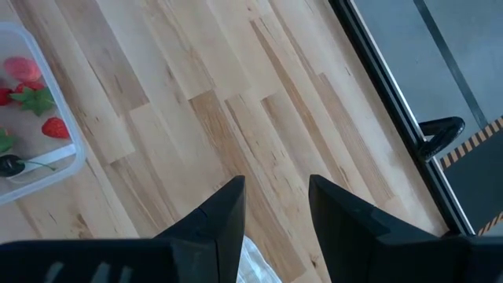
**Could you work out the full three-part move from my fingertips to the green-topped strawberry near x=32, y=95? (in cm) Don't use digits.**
Left twenty-six centimetres, then up one centimetre, then forward eighteen centimetres

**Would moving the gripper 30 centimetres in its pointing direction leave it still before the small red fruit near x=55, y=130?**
No

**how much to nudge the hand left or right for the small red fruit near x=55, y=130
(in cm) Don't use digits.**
Left twenty-four centimetres

